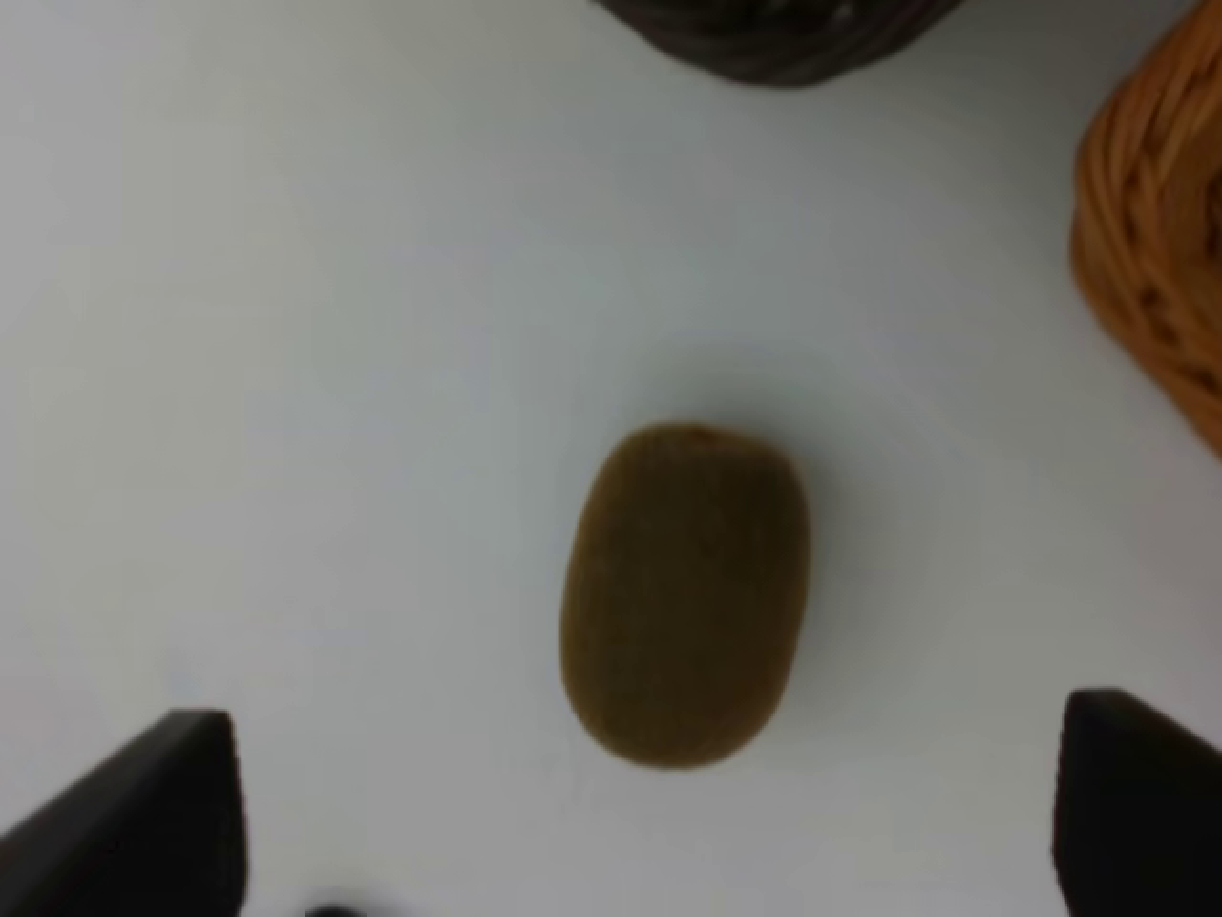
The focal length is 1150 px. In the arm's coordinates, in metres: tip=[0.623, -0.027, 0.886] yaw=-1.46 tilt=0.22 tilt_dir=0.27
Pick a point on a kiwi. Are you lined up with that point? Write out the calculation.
Kiwi: at (684, 595)
Going straight down, the gripper lands at: (649, 509)
Error right in the picture ≈ 0.008 m
Error up in the picture ≈ -0.018 m
Picture right, in the arm's axes = (cos(yaw), sin(yaw)) = (cos(-1.46), sin(-1.46)) = (0.111, -0.994)
Picture up, in the arm's axes = (-sin(yaw), cos(yaw)) = (0.994, 0.111)
Move = error right × picture right + error up × picture up = 0.008 × (0.111, -0.994) + (-0.018) × (0.994, 0.111) = (-0.017, -0.010) m
Target = tip + move = (0.623, -0.027) + (-0.017, -0.010) = (0.606, -0.037) m
Distance to move = √((-0.017)² + (-0.010)²) = 0.01972 m
Lined up (within 0.02 m)? 0.01972 < 0.02, so yes
